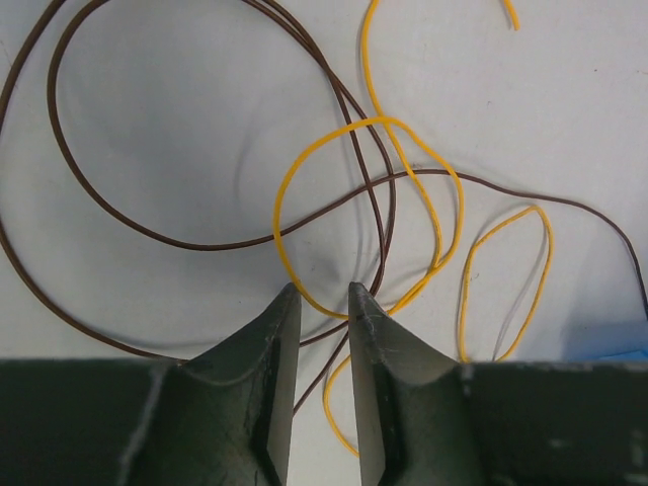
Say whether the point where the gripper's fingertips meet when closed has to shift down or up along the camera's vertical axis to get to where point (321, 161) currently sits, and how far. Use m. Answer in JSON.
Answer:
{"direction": "up", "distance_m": 0.048}

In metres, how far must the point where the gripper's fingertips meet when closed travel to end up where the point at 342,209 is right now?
0.033

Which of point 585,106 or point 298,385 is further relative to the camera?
point 585,106

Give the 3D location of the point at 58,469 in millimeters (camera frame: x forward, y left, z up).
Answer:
(29, 20, -17)

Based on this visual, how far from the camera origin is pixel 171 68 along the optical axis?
0.117 metres

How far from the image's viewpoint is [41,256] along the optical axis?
0.117 meters

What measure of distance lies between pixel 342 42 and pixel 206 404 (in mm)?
127

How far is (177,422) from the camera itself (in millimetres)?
41

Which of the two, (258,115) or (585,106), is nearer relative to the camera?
(258,115)

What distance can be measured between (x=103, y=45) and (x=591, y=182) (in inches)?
8.78

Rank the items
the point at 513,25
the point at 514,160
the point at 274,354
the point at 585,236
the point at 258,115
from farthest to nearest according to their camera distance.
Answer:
1. the point at 585,236
2. the point at 514,160
3. the point at 513,25
4. the point at 258,115
5. the point at 274,354

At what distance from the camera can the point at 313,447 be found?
7.07 inches

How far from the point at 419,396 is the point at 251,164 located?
0.350 ft

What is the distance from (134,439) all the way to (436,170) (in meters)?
0.152

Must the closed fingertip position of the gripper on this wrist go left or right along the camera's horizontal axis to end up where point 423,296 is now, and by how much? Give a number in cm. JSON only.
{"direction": "right", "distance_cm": 4.6}

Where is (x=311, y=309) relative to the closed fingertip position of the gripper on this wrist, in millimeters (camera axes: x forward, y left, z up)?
(10, 5, -8)

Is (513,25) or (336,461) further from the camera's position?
(336,461)

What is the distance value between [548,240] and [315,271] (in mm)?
129

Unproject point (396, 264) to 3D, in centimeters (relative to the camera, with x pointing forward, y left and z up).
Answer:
(17.0, -3.0, -0.8)

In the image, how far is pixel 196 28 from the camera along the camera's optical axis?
0.384ft

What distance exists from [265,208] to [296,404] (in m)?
0.086

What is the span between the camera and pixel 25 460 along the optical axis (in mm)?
30

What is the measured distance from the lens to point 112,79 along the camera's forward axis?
0.112 metres

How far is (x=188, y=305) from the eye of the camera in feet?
0.456

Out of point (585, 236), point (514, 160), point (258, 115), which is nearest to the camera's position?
point (258, 115)

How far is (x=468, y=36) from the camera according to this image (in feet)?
0.502

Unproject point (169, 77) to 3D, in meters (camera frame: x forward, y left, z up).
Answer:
(0.118, 0.047, 0.051)
